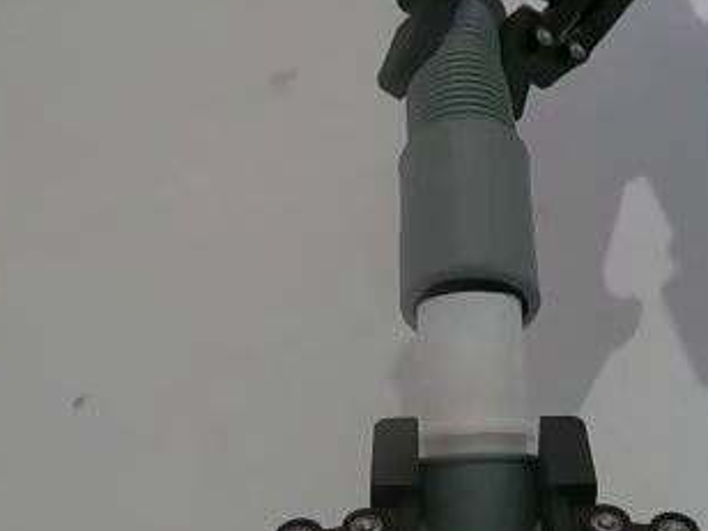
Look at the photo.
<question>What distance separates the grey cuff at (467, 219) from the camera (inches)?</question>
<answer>It's 7.2 inches away.</answer>
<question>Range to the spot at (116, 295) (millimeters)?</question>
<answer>I'd say 408 millimeters.</answer>
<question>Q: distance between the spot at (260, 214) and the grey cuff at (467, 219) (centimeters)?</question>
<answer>approx 22.1 centimeters</answer>
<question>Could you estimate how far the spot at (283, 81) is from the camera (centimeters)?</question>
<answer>Close to 43.1 centimeters.</answer>
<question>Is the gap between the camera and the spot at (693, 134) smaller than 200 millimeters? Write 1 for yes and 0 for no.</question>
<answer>0</answer>
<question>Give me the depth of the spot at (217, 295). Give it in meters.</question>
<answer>Maybe 0.383 meters.</answer>
